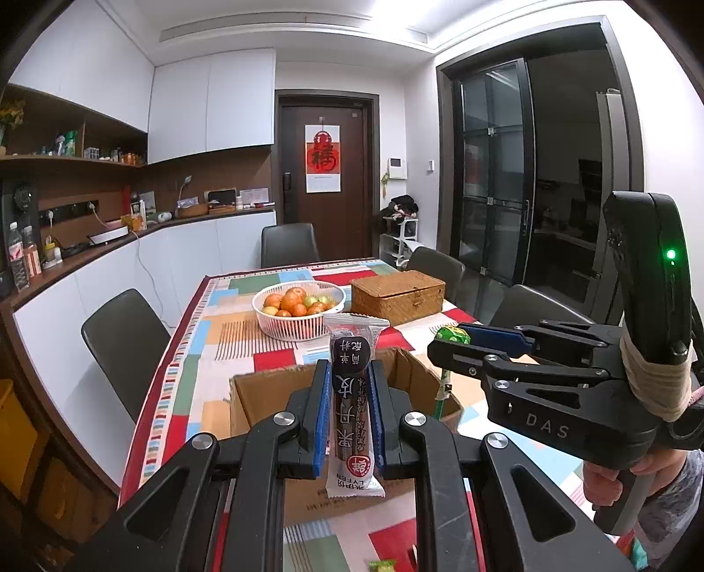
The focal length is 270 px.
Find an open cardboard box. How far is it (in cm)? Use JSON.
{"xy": [263, 396], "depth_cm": 32.3}
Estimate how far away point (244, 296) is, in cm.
93.8
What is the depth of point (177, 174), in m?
1.763
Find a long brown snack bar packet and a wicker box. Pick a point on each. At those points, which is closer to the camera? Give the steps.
Long brown snack bar packet: pixel (352, 396), depth ≈ 11.4 cm
Wicker box: pixel (397, 294), depth ≈ 70.0 cm
Compare the depths: 11.4 < 70.0
Closer: long brown snack bar packet
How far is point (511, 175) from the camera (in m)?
1.344
